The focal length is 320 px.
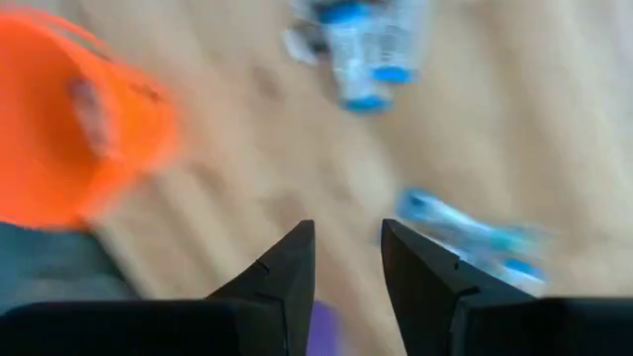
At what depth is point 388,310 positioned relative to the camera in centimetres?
36.7

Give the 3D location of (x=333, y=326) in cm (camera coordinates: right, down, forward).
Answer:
(1.2, 17.3, 37.2)

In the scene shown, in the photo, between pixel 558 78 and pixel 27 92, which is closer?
pixel 27 92

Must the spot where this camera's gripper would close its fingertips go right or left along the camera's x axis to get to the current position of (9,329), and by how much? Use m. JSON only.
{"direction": "left", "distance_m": 0.045}

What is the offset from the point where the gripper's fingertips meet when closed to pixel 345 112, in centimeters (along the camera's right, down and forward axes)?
(1.2, -8.5, 21.2)

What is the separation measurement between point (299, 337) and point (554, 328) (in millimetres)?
53

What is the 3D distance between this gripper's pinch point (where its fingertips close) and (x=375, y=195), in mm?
233

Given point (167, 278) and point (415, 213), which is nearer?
point (415, 213)

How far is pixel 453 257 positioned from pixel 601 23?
34.9 cm

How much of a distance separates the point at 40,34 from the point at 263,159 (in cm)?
19.3

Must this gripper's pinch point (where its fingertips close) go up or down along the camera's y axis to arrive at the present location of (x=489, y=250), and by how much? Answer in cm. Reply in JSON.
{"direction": "down", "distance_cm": 5.7}

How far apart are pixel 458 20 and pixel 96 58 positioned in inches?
11.85

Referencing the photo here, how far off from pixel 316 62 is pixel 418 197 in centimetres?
17.0

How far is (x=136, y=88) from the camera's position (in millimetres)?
255

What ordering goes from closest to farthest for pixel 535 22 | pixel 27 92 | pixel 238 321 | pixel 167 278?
pixel 238 321
pixel 27 92
pixel 535 22
pixel 167 278

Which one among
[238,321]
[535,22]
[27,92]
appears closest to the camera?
[238,321]

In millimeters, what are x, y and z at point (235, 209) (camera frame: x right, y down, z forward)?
(-95, 33, 349)

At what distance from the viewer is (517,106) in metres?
0.310

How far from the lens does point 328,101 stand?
1.047ft

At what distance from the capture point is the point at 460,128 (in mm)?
318

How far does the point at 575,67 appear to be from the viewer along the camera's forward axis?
0.300 m

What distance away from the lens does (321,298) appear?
0.368 metres

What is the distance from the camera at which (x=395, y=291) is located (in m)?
0.091

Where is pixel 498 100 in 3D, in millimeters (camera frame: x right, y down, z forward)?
(171, -76, 310)

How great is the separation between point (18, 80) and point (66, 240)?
0.207 meters

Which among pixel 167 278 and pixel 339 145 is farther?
pixel 167 278

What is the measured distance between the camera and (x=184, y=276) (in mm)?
372
